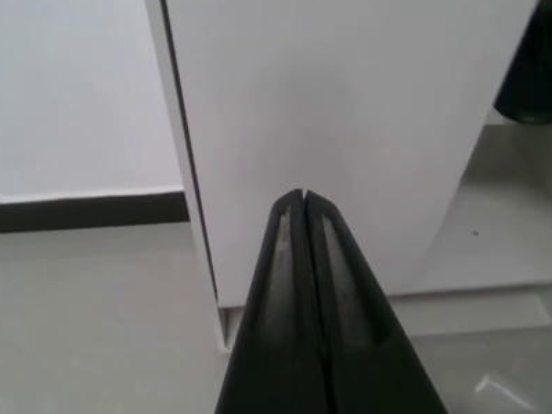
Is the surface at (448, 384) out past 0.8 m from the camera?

No

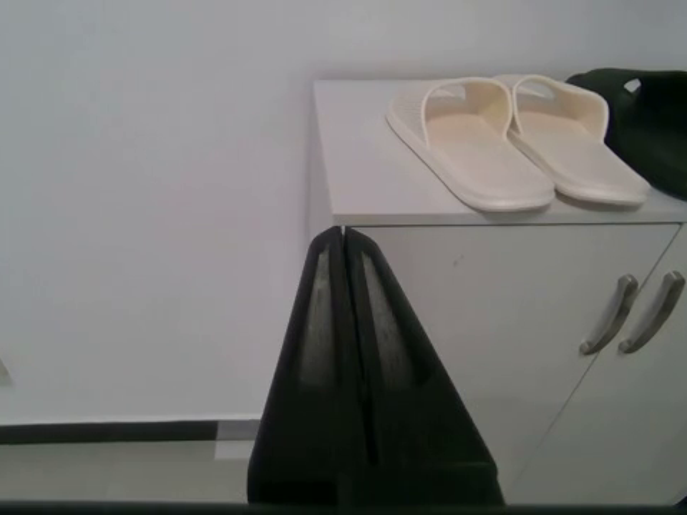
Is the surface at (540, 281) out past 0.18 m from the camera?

Yes

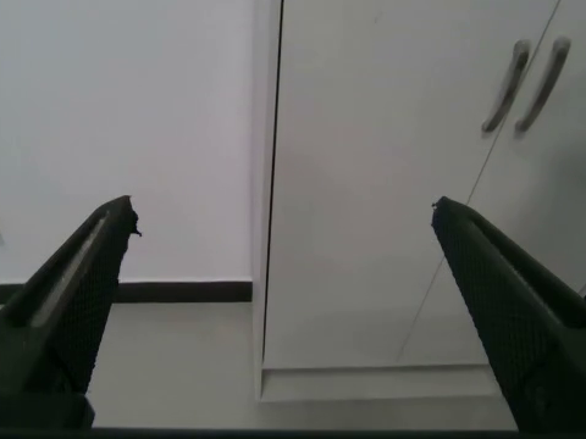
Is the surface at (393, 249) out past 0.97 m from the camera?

No

